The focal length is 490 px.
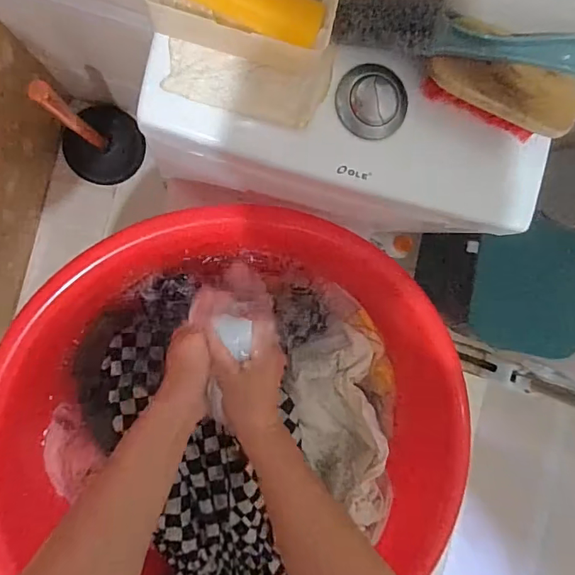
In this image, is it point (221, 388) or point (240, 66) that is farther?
point (221, 388)

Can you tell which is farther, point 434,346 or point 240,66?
point 434,346

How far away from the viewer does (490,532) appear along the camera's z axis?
1.207 m

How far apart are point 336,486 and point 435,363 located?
0.208 metres

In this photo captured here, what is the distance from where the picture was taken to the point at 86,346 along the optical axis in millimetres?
568

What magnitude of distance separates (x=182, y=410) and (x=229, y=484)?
6.59 inches

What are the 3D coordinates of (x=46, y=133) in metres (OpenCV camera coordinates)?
(-0.446, -0.288, 0.870)

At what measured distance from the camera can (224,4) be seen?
314mm

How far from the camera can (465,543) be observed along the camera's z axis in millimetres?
1287

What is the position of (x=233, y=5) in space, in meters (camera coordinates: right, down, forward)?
(-0.038, -0.196, 0.316)

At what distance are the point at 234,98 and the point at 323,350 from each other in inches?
14.31

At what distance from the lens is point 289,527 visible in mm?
455

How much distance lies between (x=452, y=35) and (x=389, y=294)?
0.319 m

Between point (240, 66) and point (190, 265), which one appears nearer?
point (240, 66)

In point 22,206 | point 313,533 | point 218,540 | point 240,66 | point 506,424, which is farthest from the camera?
point 506,424

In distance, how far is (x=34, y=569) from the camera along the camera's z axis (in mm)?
374

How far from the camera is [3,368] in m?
0.492

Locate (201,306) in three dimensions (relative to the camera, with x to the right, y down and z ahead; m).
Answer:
(-0.089, 0.017, 0.509)

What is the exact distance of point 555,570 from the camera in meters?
1.029

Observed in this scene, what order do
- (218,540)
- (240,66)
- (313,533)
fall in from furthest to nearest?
(218,540) → (313,533) → (240,66)

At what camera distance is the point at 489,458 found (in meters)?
1.233

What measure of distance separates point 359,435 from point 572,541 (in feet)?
2.159

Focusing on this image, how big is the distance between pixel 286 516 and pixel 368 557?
2.96 inches
